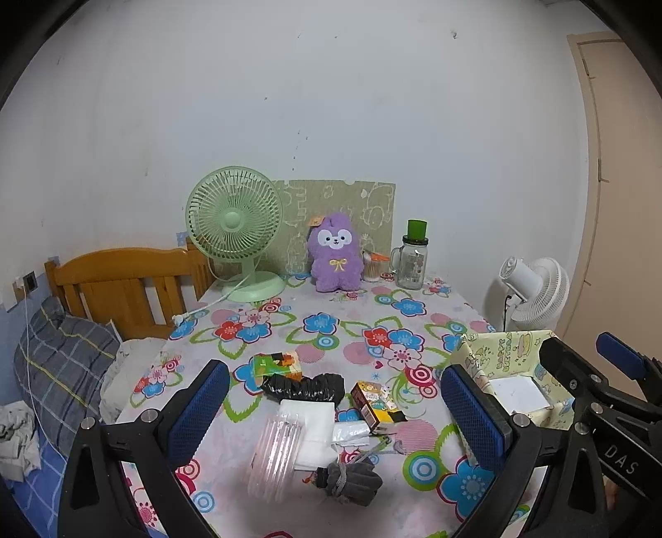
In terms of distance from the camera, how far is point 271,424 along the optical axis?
25.9 cm

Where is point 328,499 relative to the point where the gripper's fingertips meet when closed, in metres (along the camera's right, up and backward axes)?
(-0.005, -0.186, -0.070)

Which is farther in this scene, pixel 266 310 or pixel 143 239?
pixel 143 239

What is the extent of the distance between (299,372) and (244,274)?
37.3 cm

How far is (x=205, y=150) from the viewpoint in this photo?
1.970 feet

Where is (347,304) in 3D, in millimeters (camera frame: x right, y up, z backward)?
(32, -36, -607)

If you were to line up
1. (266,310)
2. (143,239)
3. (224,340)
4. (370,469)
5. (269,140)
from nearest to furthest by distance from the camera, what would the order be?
(370,469) → (224,340) → (266,310) → (269,140) → (143,239)

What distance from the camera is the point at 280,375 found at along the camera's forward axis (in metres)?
0.34

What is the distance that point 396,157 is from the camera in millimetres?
673

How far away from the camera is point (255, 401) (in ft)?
1.08

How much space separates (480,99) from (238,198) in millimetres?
855

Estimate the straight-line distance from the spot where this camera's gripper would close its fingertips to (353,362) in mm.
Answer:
299

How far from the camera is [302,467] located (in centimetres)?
22.9

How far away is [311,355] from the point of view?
0.43 metres

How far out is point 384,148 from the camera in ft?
2.16

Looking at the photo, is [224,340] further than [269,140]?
No

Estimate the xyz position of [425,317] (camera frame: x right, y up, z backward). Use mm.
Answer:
(207, -63, -552)

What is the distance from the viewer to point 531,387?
31.1cm

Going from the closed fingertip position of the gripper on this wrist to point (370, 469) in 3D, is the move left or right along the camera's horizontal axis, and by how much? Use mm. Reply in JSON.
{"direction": "right", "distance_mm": 38}

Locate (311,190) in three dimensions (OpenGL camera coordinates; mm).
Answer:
(-65, 286, -695)

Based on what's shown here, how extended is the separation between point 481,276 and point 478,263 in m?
0.06

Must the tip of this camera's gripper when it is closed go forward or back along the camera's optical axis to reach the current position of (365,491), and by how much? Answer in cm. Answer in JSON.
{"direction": "forward", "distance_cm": 5.5}

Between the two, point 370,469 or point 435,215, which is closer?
point 370,469

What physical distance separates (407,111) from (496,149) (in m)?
0.36

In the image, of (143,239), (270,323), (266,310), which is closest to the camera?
(270,323)

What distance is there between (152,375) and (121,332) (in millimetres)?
687

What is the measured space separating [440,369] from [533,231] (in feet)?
2.81
